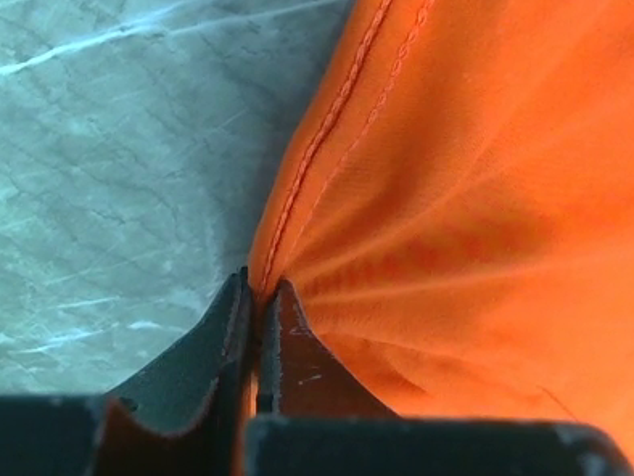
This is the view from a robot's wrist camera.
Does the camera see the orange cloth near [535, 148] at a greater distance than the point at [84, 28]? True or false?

true

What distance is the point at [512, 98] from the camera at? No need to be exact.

about 132 mm

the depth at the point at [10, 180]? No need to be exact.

about 137 mm

